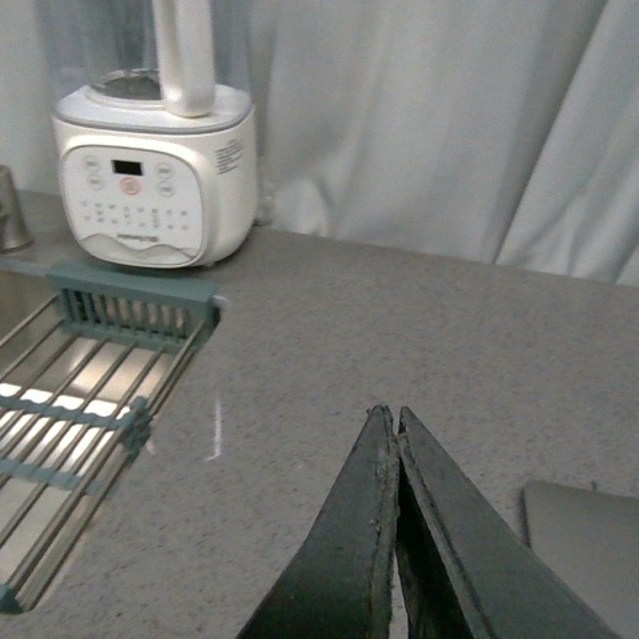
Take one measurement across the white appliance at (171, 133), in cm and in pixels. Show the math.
Physical span ≈ 20.1 cm
Opposite edges: (59, 144), (254, 125)
Apparent span = √((254 − 59)² + (144 − 125)²) = 196 px
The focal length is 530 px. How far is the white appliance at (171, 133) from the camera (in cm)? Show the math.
Distance from the camera = focal length × physical span ÷ apparent span = 530 × 20.1 ÷ 196 = 54.4 cm
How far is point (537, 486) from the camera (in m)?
0.397
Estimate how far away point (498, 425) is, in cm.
46.1
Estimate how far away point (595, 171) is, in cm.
62.2
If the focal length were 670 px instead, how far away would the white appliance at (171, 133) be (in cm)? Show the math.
Distance from the camera = focal length × physical span ÷ apparent span = 670 × 20.1 ÷ 196 = 68.7 cm
